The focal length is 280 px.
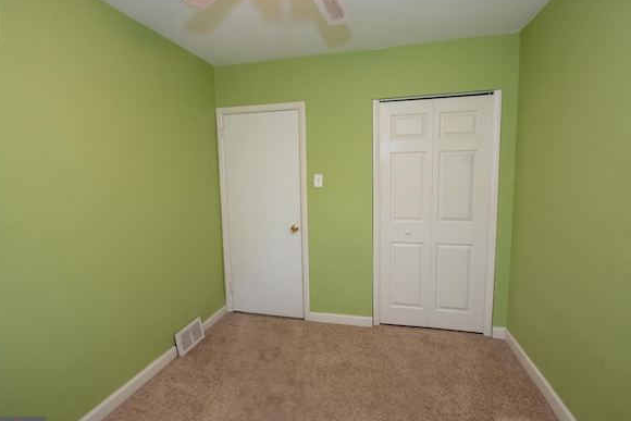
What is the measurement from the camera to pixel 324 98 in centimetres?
240

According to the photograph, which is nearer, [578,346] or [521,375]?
[578,346]

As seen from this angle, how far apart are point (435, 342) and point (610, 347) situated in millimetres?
1203

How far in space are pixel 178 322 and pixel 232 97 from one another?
6.57 feet

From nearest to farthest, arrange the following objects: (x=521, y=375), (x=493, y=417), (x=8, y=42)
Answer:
(x=8, y=42) → (x=493, y=417) → (x=521, y=375)

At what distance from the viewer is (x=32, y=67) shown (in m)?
1.30

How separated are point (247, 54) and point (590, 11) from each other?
2.21 m

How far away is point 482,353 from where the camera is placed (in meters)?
2.11

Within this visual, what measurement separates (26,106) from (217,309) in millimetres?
2053

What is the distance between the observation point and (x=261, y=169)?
8.54ft

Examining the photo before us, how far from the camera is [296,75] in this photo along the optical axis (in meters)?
2.44

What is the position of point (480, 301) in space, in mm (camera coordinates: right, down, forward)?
(1391, 769, 2326)

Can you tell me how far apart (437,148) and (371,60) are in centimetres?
91

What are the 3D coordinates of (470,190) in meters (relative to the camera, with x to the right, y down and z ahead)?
(1.26, -0.16, 2.24)

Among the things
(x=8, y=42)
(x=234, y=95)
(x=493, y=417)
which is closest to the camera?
(x=8, y=42)

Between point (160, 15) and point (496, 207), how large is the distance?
8.99 ft

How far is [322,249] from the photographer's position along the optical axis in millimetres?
2567

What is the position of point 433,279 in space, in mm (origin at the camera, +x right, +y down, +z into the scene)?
(1026, 594, 2398)

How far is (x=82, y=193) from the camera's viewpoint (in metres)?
1.52

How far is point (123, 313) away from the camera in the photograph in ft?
5.77

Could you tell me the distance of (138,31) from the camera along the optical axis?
1827 mm

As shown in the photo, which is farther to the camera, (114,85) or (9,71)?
(114,85)

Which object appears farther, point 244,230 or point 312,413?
point 244,230
